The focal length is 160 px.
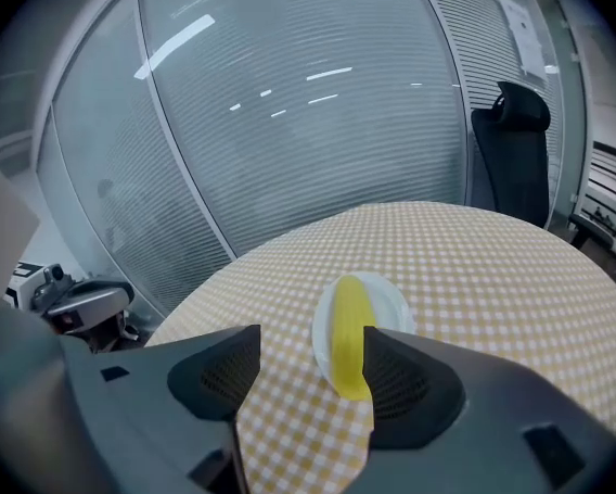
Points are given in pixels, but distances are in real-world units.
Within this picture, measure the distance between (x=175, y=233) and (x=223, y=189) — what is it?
0.366 m

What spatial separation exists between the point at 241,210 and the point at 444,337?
67.0cm

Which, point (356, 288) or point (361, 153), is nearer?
point (356, 288)

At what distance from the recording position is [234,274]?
41.3 centimetres

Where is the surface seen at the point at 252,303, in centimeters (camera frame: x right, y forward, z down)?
(-10.8, 29.9, 11.0)

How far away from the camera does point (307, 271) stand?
0.327 m

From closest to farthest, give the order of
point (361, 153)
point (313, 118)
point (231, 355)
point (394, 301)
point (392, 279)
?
point (231, 355), point (394, 301), point (392, 279), point (313, 118), point (361, 153)

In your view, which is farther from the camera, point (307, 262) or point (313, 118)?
point (313, 118)

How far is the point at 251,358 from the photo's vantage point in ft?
0.261

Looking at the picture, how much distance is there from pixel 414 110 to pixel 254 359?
2.350 feet

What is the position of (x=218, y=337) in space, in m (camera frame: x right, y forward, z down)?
(-0.041, 0.064, 0.041)

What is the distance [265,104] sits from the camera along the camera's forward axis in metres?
0.411

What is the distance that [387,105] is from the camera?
39.6 cm

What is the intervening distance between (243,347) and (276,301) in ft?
0.716

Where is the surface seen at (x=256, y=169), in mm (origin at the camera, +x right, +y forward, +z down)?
(-179, 525, -268)

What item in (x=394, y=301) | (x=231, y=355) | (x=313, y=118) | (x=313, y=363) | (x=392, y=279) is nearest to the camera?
(x=231, y=355)

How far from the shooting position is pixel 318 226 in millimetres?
487

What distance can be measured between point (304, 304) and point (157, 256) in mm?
971

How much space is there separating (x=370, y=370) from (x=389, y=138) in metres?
0.617

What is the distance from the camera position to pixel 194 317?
312 mm

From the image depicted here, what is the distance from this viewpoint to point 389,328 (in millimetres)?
175

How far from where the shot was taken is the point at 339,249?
35.6cm
